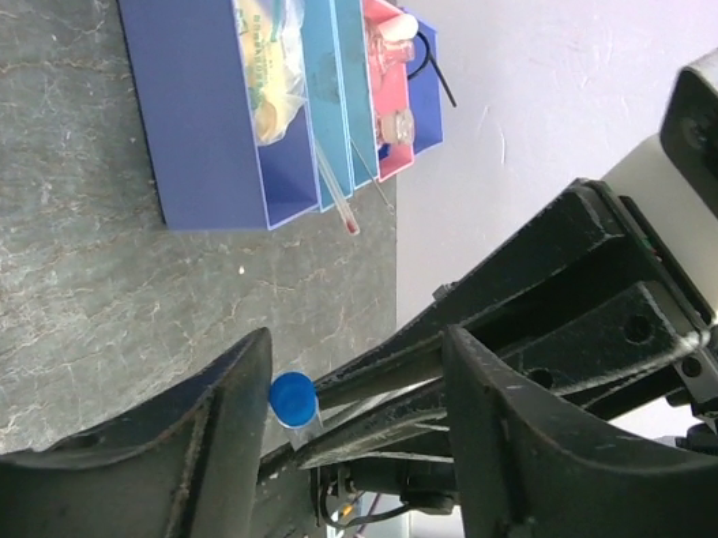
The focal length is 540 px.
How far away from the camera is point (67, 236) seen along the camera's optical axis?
25.5cm

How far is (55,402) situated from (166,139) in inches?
5.89

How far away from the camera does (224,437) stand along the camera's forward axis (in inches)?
3.48

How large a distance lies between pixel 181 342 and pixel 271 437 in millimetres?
151

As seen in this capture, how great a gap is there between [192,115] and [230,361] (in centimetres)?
21.6

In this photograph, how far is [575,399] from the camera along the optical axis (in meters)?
0.168

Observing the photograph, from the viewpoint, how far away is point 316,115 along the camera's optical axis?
0.416 metres

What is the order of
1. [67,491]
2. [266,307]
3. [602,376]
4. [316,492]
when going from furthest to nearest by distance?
[316,492], [266,307], [602,376], [67,491]

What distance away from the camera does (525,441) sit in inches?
2.82

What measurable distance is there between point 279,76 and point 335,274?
32.7cm

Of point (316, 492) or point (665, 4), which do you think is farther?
point (665, 4)

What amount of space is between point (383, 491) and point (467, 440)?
50.5cm

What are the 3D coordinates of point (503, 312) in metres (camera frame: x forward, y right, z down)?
(0.173, 0.047, 0.014)

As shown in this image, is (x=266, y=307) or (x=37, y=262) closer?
(x=37, y=262)

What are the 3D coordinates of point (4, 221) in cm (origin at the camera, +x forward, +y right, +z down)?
(22.5, -15.0, -2.0)

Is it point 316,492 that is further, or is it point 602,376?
point 316,492

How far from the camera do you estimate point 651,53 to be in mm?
785

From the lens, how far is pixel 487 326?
180 mm

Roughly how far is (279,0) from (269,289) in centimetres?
23.8

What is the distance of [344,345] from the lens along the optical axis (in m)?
0.619

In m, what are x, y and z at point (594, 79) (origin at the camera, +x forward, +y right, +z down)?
(0.809, 0.360, -0.289)

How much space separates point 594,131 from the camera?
31.85 inches

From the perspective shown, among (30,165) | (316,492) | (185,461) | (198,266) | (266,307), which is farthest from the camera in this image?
(316,492)
